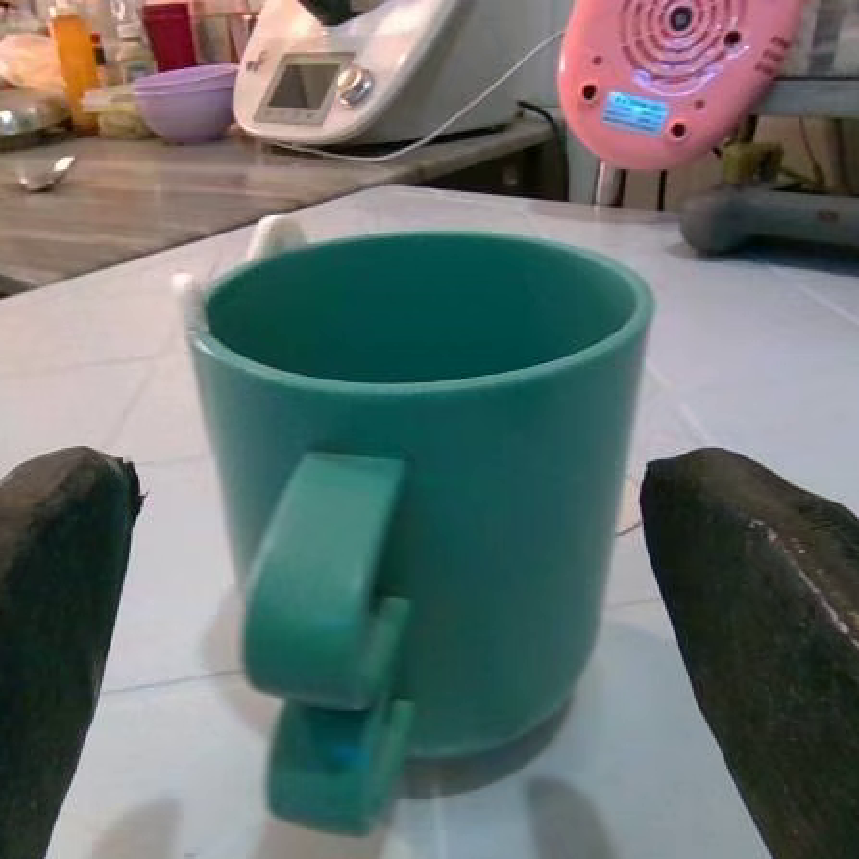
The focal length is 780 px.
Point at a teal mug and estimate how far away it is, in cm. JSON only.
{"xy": [417, 394], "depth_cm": 10.4}
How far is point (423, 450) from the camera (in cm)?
10.8
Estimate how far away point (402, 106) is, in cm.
77.5
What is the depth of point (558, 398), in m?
0.111
